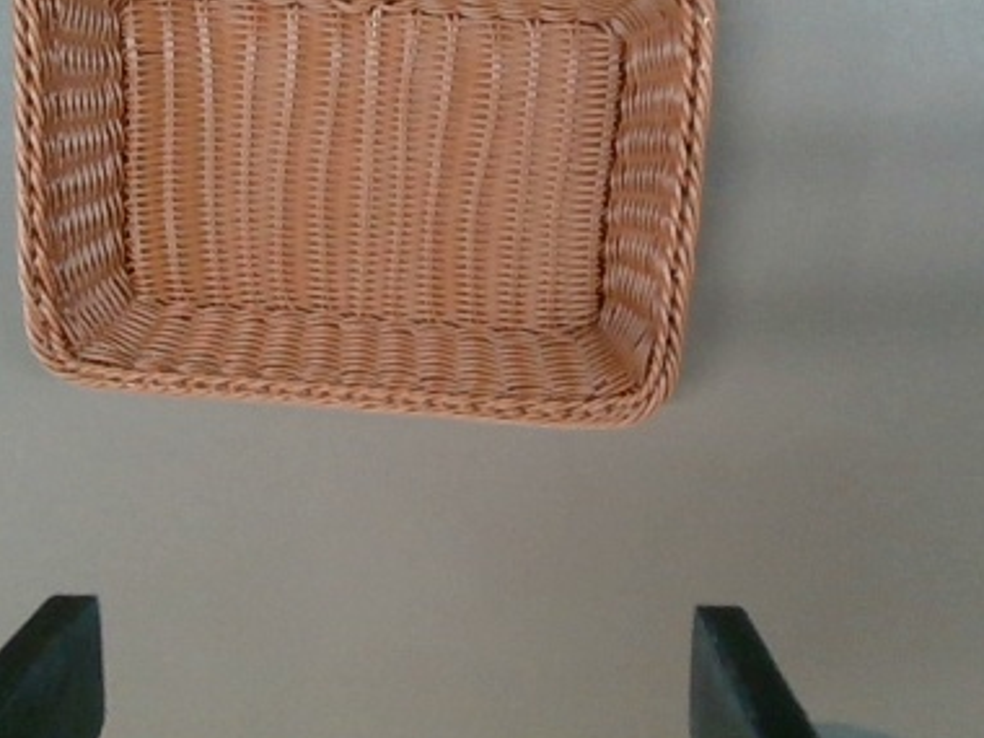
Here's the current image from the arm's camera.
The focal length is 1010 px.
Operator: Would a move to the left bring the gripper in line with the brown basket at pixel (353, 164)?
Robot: yes
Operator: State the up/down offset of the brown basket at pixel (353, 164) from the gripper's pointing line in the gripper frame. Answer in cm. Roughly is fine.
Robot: 9 centimeters up
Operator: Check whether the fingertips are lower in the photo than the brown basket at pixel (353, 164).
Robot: yes
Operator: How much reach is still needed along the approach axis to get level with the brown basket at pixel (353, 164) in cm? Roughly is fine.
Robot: about 41 centimeters
